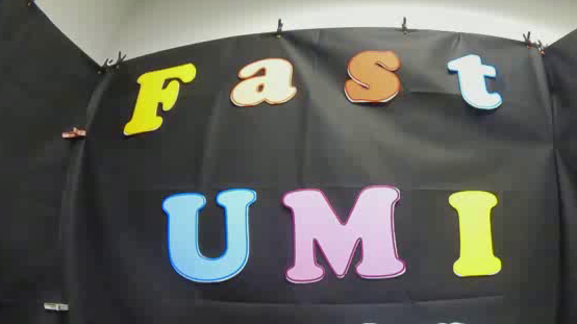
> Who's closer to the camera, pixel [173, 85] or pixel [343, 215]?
pixel [343, 215]
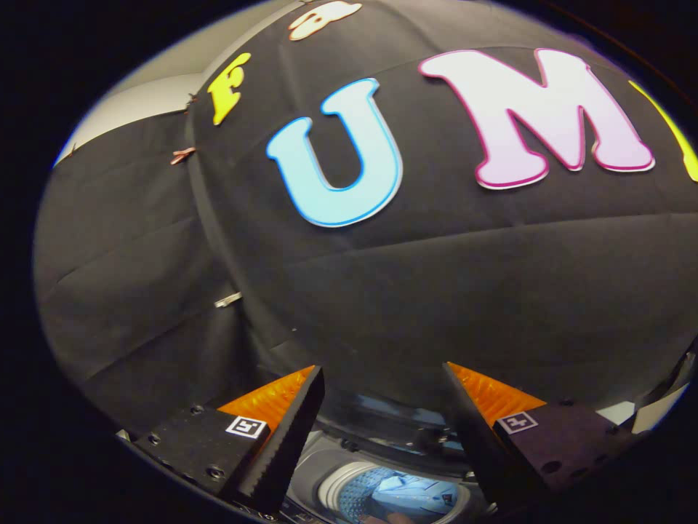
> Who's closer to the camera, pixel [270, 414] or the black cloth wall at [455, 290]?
pixel [270, 414]
